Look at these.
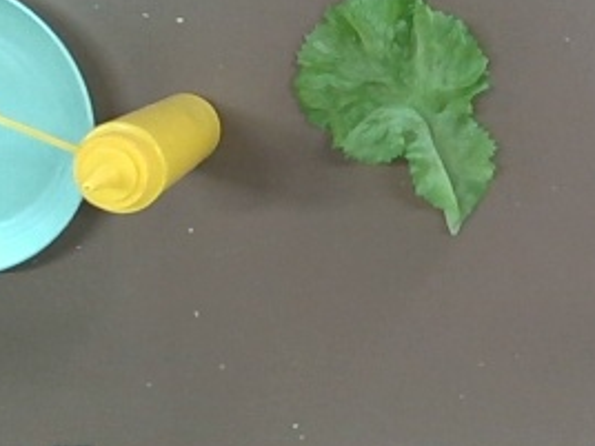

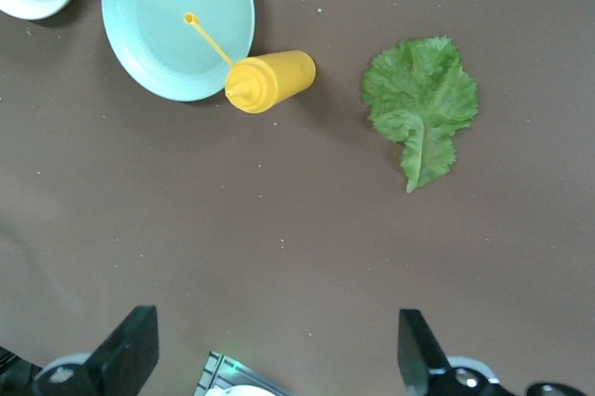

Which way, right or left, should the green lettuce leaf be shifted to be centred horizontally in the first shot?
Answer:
left
